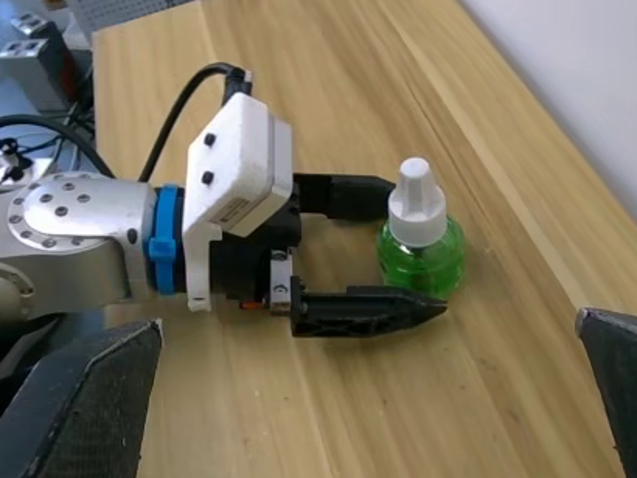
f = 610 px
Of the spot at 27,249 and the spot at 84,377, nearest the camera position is the spot at 84,377.
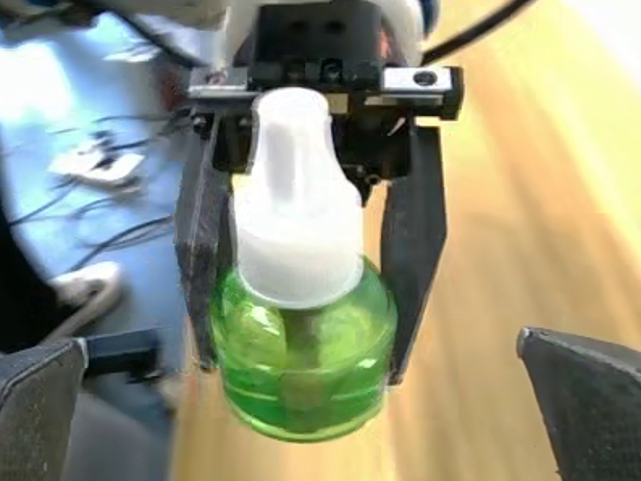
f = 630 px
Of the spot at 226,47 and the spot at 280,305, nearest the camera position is the spot at 280,305.
